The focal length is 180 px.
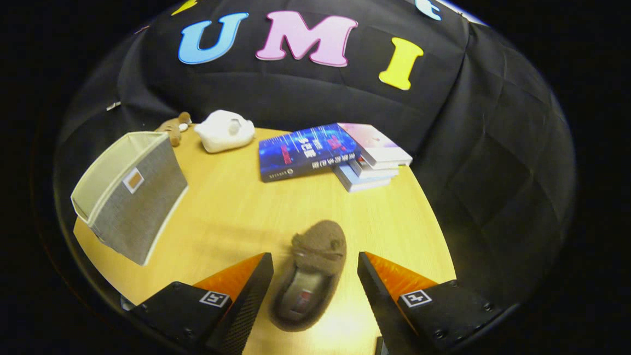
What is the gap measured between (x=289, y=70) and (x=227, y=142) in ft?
1.335

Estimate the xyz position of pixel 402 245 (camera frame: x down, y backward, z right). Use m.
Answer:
(0.174, -0.341, 0.195)

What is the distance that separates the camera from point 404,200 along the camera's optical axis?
47.1cm

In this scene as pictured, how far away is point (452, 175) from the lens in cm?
70.3

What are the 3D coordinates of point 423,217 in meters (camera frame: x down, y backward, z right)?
(0.125, -0.423, 0.301)

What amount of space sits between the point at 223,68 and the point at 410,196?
2.943 feet

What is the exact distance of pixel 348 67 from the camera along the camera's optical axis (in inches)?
22.82

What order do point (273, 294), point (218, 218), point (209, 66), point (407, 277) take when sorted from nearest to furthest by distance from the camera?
1. point (407, 277)
2. point (273, 294)
3. point (218, 218)
4. point (209, 66)

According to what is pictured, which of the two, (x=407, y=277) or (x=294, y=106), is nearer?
(x=407, y=277)

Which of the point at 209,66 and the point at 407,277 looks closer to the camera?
the point at 407,277

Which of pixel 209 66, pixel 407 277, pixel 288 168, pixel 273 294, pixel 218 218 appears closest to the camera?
pixel 407 277

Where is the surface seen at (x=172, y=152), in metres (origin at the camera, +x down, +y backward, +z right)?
(-0.064, -0.282, -0.298)

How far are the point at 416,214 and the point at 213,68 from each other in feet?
3.184

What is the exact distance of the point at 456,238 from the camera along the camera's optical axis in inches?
25.69

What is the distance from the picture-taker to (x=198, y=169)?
1.446 feet

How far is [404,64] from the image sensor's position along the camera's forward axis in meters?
0.549

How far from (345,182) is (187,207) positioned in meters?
0.403

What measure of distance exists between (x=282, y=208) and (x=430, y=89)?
0.864m

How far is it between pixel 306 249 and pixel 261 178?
27.9cm

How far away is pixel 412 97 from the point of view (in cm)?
66.5

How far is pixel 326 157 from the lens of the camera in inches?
17.59

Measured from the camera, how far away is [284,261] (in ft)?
0.934

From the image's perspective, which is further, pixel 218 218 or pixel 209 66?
pixel 209 66
